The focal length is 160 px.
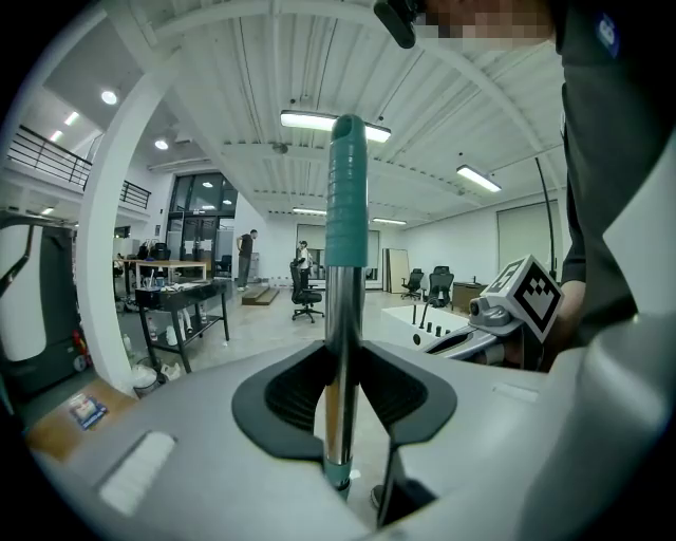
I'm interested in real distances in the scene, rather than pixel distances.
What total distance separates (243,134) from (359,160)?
2.748 m

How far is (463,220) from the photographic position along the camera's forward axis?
12.711ft

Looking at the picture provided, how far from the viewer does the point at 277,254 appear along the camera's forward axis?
5289mm

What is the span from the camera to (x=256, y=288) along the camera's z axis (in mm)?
4641

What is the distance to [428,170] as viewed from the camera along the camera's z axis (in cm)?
244.2

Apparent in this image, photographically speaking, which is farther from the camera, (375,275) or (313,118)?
(375,275)

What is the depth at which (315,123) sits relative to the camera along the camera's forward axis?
4.139ft

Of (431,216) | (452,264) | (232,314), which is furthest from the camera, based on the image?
(431,216)

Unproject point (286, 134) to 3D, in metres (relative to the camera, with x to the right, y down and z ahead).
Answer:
(-0.746, -1.813, 1.777)

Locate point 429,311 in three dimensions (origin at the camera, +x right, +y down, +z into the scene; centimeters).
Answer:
(107.9, 55.7, 175.8)

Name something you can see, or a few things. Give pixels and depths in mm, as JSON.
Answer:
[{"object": "mop", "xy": [345, 201], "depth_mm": 78}]

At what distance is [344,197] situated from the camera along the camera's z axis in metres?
0.078

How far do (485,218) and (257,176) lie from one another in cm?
554.9

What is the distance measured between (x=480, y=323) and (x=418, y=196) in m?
4.306

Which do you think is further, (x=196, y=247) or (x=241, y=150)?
(x=196, y=247)

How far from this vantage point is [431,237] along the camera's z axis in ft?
16.671

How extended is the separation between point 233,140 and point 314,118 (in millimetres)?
1466

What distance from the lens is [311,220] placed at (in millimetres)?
5489
